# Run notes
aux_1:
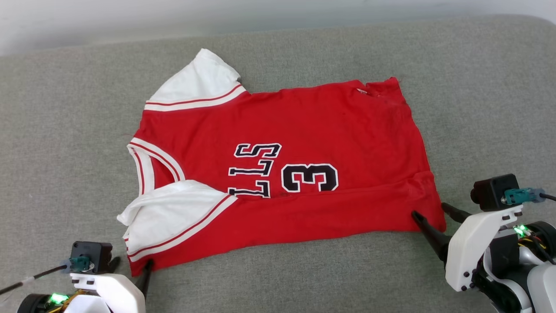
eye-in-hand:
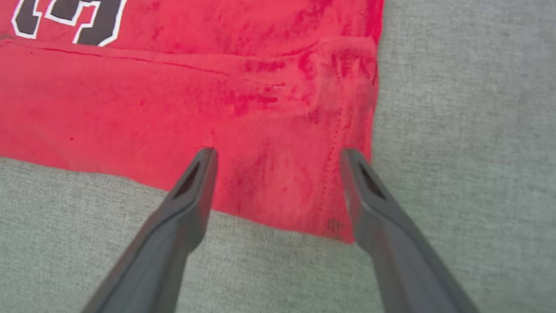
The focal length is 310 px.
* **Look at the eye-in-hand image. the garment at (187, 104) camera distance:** 15 cm
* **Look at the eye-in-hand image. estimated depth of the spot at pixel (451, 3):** 15 cm
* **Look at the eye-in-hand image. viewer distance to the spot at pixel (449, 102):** 14 cm
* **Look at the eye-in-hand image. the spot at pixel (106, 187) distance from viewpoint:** 16 cm
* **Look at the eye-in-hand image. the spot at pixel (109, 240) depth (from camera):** 16 cm
